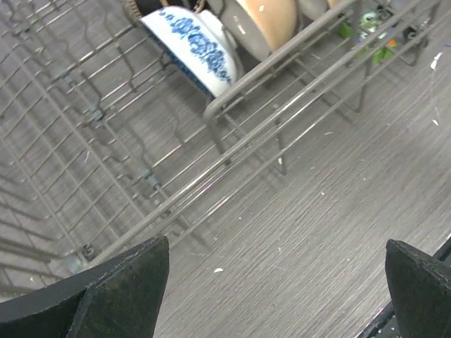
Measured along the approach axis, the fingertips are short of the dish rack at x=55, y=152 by 255 mm.
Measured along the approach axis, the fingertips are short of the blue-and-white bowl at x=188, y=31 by 255 mm.
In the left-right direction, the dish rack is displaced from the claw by 275 mm left.
